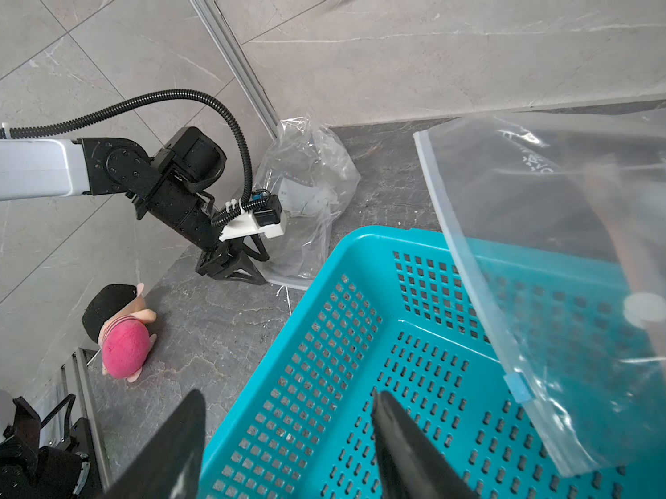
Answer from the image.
Prompt: distance left right from fingers to the teal basket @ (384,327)? (Unit: mm)
Response: I'd say 97 millimetres right.

Prompt: From the camera, how far is the teal basket? (Unit: mm)
Response: That's 325 millimetres.

